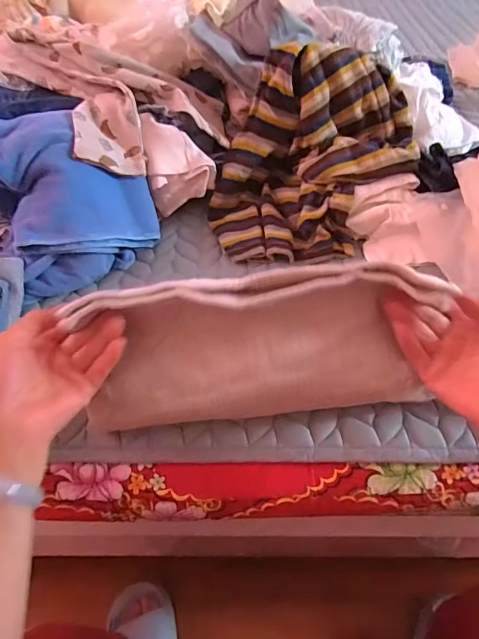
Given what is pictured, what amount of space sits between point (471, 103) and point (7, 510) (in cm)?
98.4

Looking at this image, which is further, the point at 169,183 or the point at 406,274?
the point at 169,183

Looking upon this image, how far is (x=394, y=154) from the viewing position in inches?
21.62

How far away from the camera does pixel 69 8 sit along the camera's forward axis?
849 millimetres

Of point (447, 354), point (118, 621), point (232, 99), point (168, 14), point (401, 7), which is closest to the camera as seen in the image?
point (447, 354)

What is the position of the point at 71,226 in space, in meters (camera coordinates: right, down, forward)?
(-0.196, -0.108, 0.495)

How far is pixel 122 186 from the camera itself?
528 mm

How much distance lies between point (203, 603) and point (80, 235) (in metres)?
0.66

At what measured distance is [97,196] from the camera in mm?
506

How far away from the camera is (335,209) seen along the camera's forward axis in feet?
1.78

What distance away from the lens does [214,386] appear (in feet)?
1.21

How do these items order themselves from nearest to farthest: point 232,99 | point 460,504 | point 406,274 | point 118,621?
point 406,274, point 460,504, point 232,99, point 118,621

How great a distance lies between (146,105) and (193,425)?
40.9 centimetres

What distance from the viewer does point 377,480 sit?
1.330 feet

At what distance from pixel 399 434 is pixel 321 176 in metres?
0.34

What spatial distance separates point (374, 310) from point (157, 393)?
202mm

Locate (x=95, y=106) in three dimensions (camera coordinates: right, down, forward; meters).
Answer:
(-0.182, -0.269, 0.537)

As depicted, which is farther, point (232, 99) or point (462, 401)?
point (232, 99)

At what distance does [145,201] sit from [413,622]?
32.24 inches

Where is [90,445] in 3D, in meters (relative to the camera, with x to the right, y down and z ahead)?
(-0.146, 0.124, 0.417)

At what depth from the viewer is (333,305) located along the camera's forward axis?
14.20 inches

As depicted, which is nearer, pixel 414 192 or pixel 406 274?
pixel 406 274

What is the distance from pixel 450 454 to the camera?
1.331ft
